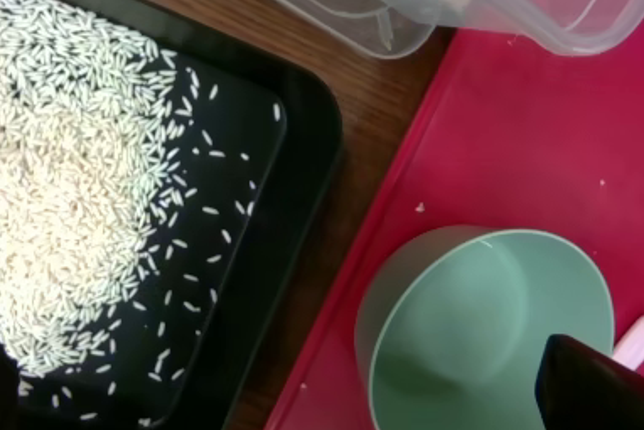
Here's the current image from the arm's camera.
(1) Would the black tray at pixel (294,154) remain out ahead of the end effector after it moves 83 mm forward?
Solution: Yes.
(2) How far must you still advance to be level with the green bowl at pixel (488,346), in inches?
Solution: 5.7 in.
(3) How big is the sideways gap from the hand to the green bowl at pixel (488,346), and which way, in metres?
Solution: Right by 0.110 m.
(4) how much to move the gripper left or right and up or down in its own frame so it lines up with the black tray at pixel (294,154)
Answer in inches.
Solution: Right by 0.3 in; down by 1.0 in.
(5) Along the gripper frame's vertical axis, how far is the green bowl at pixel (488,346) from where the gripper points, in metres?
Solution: Down by 0.136 m.
